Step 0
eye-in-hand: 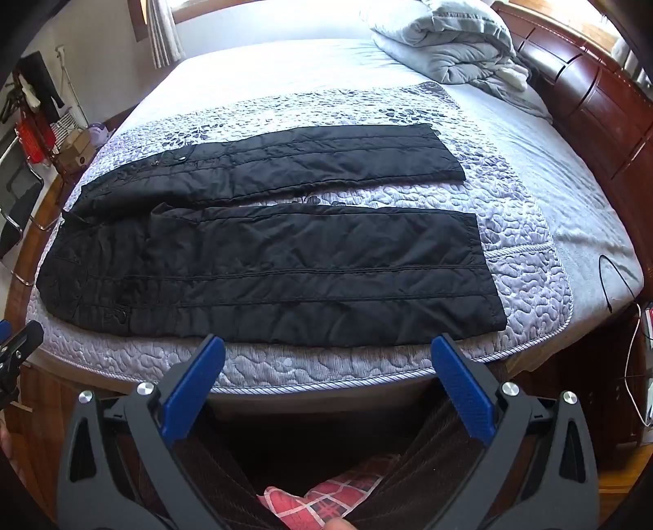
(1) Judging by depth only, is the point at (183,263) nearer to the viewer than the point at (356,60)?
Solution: Yes.
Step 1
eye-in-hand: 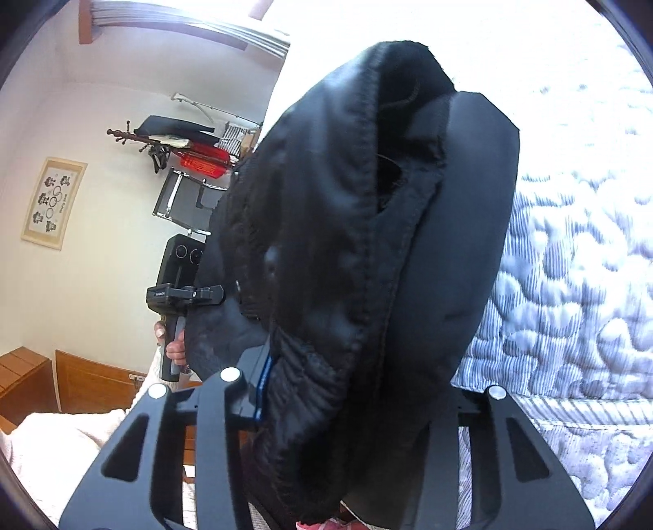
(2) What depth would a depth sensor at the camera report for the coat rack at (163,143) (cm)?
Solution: Looks like 160.8 centimeters.
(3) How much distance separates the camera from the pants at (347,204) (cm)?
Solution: 6.9 centimeters.
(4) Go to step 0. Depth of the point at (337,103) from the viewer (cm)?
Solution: The camera is 58.4 centimeters from the point at (337,103).
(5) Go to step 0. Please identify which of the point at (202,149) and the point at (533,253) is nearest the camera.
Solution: The point at (533,253) is the nearer one.
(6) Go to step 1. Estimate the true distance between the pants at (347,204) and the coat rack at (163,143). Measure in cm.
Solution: Roughly 233.5 centimeters in a straight line.
